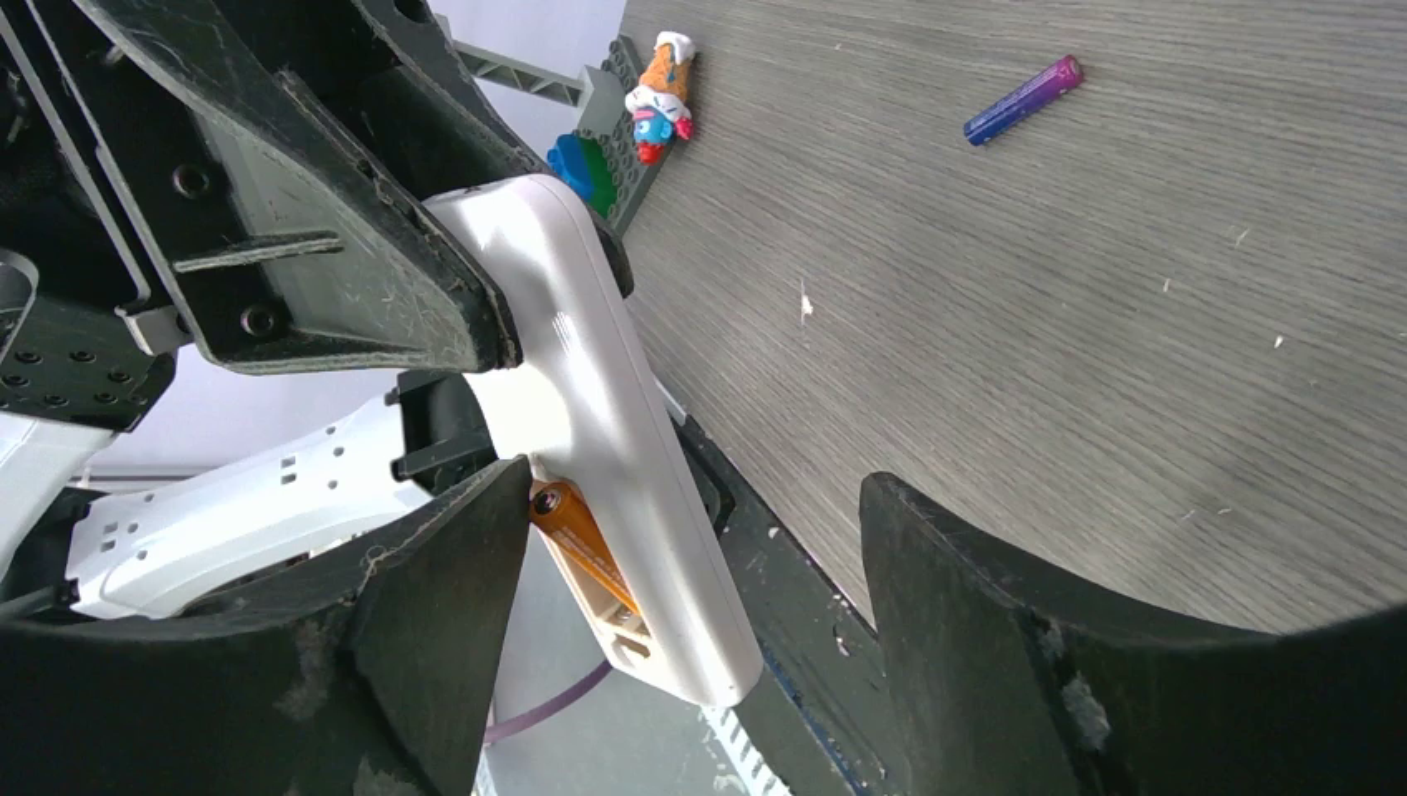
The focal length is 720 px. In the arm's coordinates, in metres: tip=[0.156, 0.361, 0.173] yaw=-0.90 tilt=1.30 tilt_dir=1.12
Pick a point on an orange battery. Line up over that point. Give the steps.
Orange battery: pixel (559, 509)
Spot straight below the gripper: (692, 481)
Gap right in the image ~ -0.016 m
Gap up in the image ~ -0.007 m
Image right, in the arm's axes = (cos(yaw), sin(yaw)) = (cos(-0.90), sin(-0.90)) = (0.622, -0.783)
Image up, in the arm's axes = (-sin(yaw), cos(yaw)) = (0.783, 0.622)
Move = gap right * image right + gap up * image up = -0.016 * (0.622, -0.783) + (-0.007) * (0.783, 0.622) = (-0.015, 0.008) m
New position = tip + move = (0.156, 0.361) + (-0.015, 0.008) = (0.141, 0.369) m
Distance to move = sqrt((-0.015)**2 + 0.008**2) = 0.017 m
Lined up to begin with (within 0.02 m)? 0.017 < 0.02, so yes
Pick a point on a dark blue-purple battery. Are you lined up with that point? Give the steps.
Dark blue-purple battery: pixel (1042, 90)
Spot straight below the gripper: (692, 481)
Gap right in the image ~ 0.000 m
Gap up in the image ~ 0.142 m
Image right, in the arm's axes = (cos(yaw), sin(yaw)) = (cos(-0.90), sin(-0.90)) = (0.622, -0.783)
Image up, in the arm's axes = (-sin(yaw), cos(yaw)) = (0.783, 0.622)
Move = gap right * image right + gap up * image up = 0.000 * (0.622, -0.783) + 0.142 * (0.783, 0.622) = (0.111, 0.088) m
New position = tip + move = (0.156, 0.361) + (0.111, 0.088) = (0.267, 0.449) m
Distance to move = sqrt(0.111**2 + 0.088**2) = 0.142 m
Lined up (within 0.02 m)? 0.142 >= 0.02, so no
